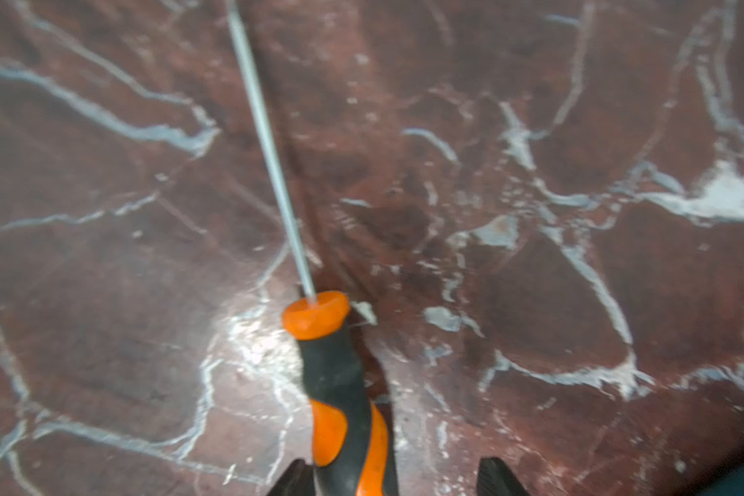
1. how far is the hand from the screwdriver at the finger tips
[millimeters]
13 mm
